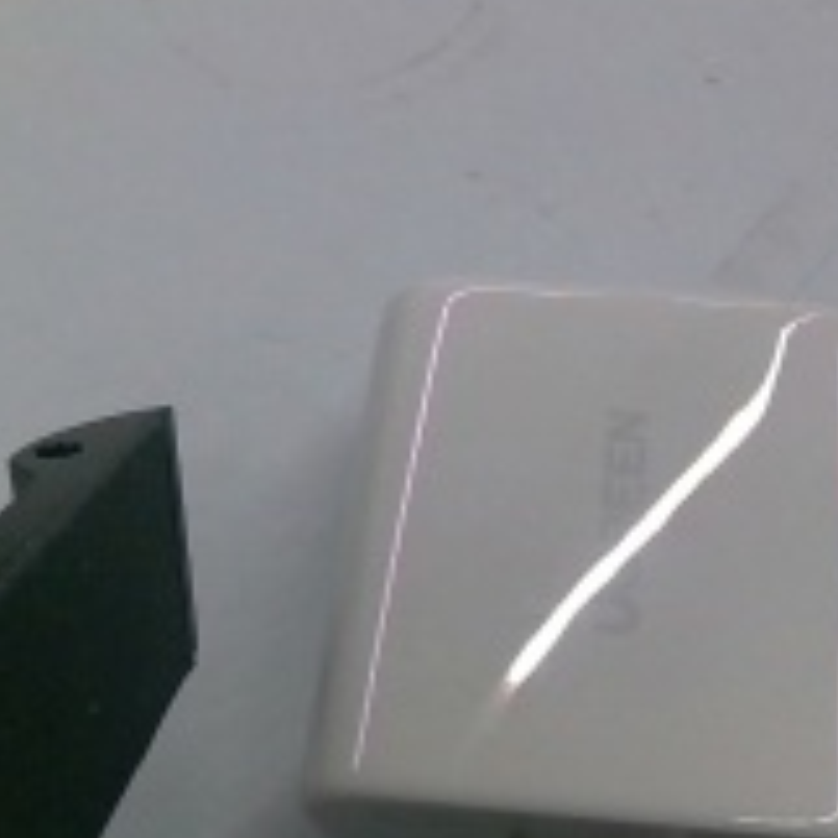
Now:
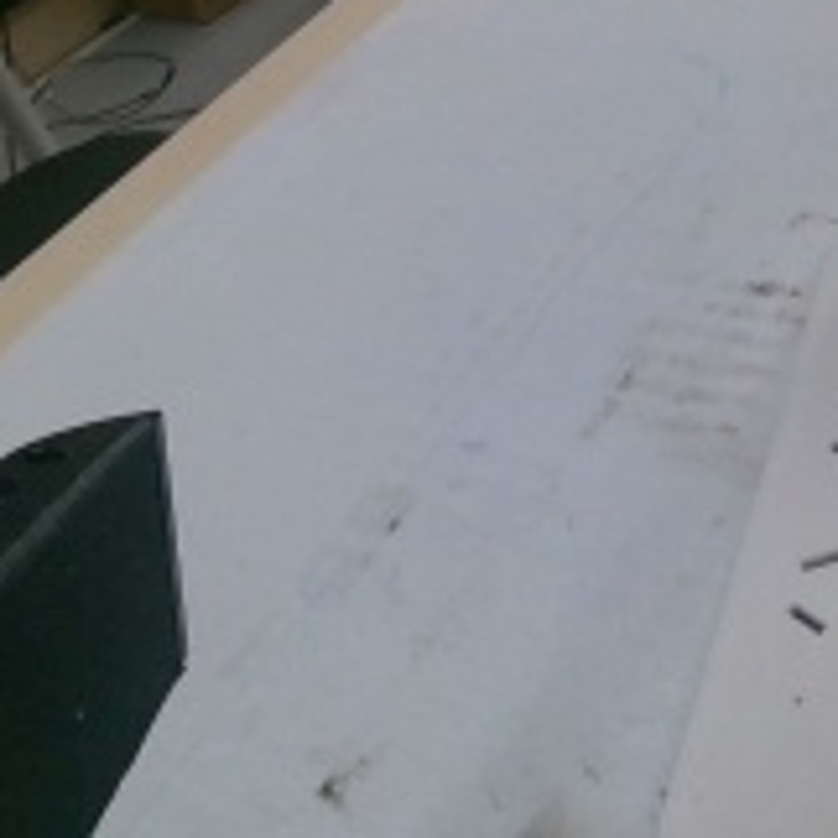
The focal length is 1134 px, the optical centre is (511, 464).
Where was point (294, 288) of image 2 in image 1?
out of view
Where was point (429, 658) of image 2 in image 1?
out of view
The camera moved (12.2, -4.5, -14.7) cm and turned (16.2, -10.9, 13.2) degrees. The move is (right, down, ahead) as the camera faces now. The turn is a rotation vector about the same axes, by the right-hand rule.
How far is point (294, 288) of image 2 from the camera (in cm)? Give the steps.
In image 1: out of view, so can't triangulate
Depth: about 39.4 cm
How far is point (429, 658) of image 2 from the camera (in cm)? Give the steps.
In image 1: out of view, so can't triangulate
Depth: about 26.6 cm
